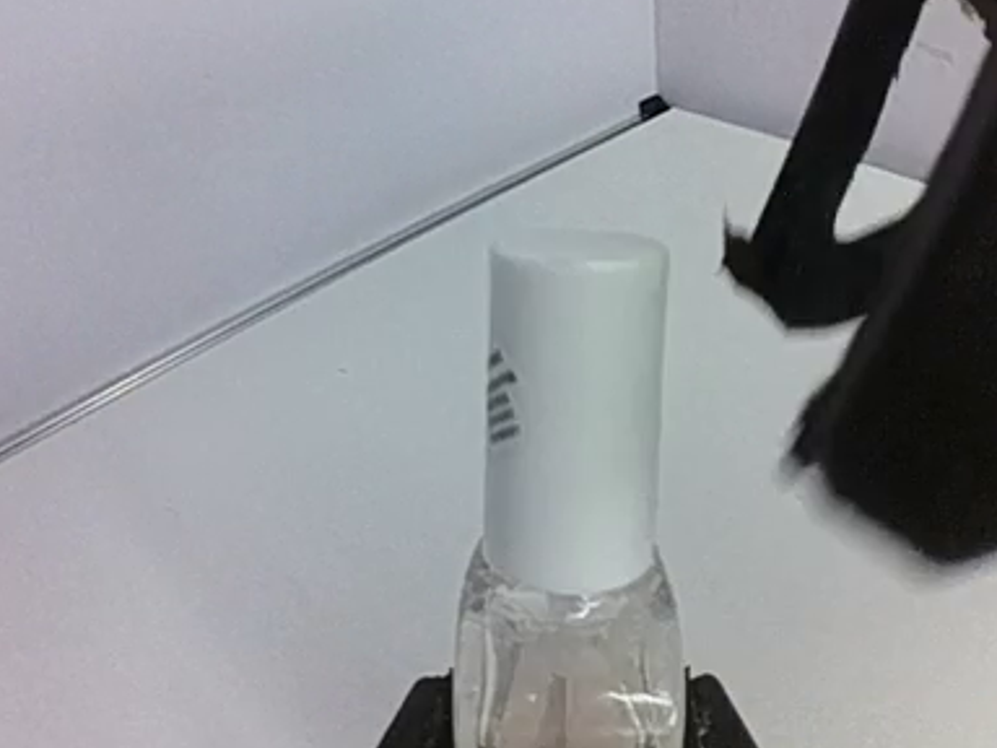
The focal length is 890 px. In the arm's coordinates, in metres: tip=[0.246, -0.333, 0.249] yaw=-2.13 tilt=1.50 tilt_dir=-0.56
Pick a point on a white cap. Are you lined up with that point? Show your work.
White cap: pixel (577, 294)
Going straight down, the gripper lands at: (578, 706)
Offset right in the image ~ 0.002 m
Offset up in the image ~ 0.002 m
Image right, in the arm's axes = (cos(yaw), sin(yaw)) = (cos(-2.13), sin(-2.13)) = (-0.531, -0.848)
Image up, in the arm's axes = (-sin(yaw), cos(yaw)) = (0.848, -0.531)
Move = offset right * image right + offset up * image up = 0.002 * (-0.531, -0.848) + 0.002 * (0.848, -0.531) = (0.001, -0.003) m
New position = tip + move = (0.246, -0.333) + (0.001, -0.003) = (0.247, -0.336) m
Distance to move = sqrt(0.001**2 + (-0.003)**2) = 0.003 m
Lined up (within 0.02 m)? 0.003 < 0.02, so yes
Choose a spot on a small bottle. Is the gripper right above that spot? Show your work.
Small bottle: pixel (572, 653)
Going straight down, the gripper lands at: (578, 706)
Offset right in the image ~ 0.001 m
Offset up in the image ~ -0.010 m, ignoring height (the point only appears above the landing spot because of the viewpoint)
Image right, in the arm's axes = (cos(yaw), sin(yaw)) = (cos(-2.13), sin(-2.13)) = (-0.531, -0.848)
Image up, in the arm's axes = (-sin(yaw), cos(yaw)) = (0.848, -0.531)
Move = offset right * image right + offset up * image up = 0.001 * (-0.531, -0.848) + (-0.010) * (0.848, -0.531) = (-0.009, 0.004) m
New position = tip + move = (0.246, -0.333) + (-0.009, 0.004) = (0.237, -0.329) m
Distance to move = sqrt((-0.009)**2 + 0.004**2) = 0.010 m
Lined up (within 0.02 m)? 0.010 < 0.02, so yes
